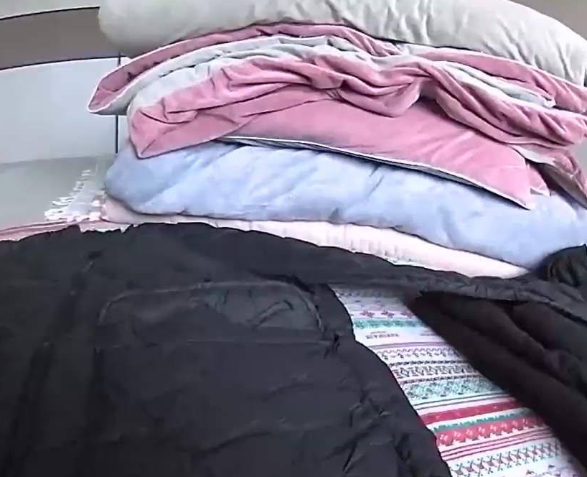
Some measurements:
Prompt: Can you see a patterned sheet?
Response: yes

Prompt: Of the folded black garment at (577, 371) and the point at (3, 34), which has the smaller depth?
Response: the folded black garment at (577, 371)

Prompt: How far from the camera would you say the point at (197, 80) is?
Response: 694 mm

